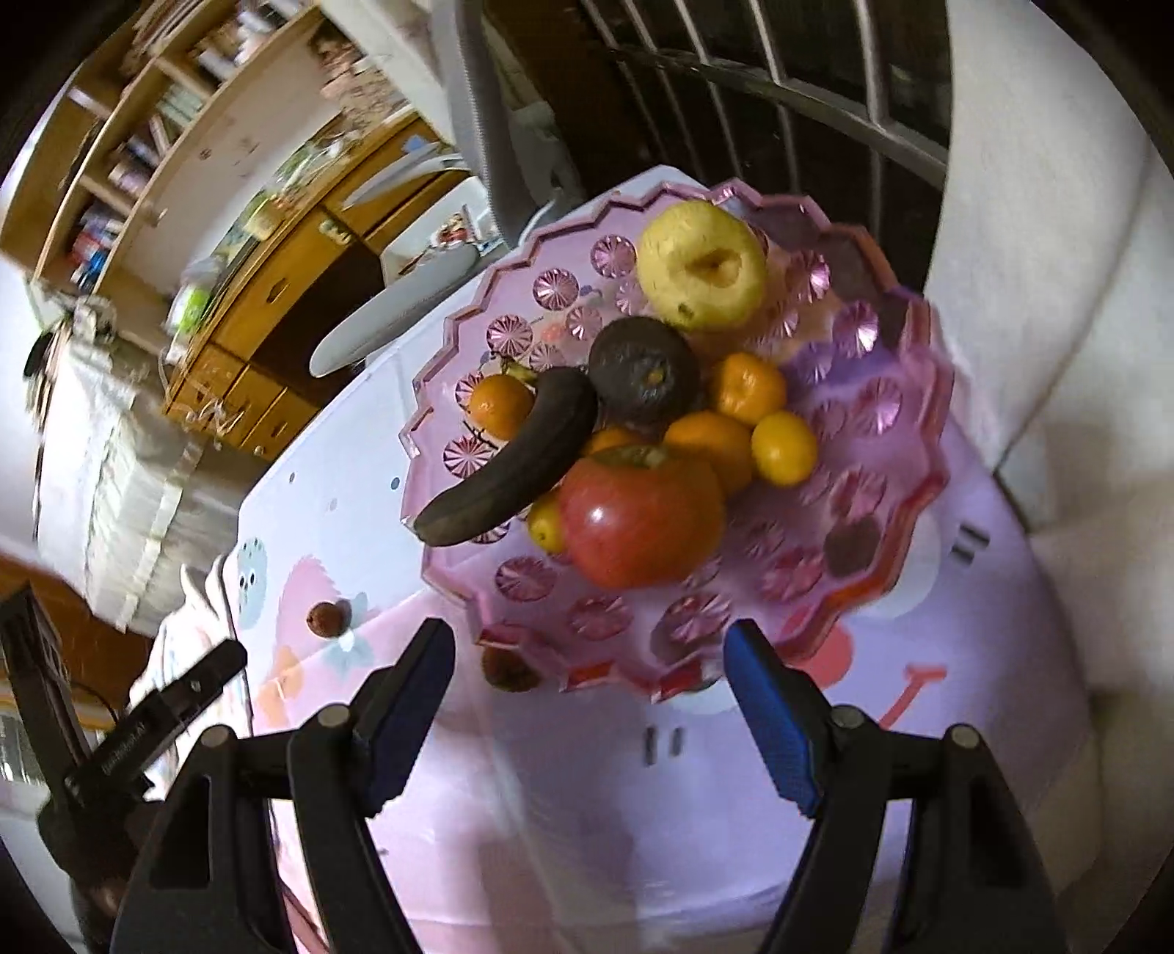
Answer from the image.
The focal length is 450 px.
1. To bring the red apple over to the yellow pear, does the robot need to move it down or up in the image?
up
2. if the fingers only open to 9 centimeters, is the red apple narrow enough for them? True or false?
true
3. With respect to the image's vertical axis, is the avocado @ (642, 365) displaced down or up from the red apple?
up
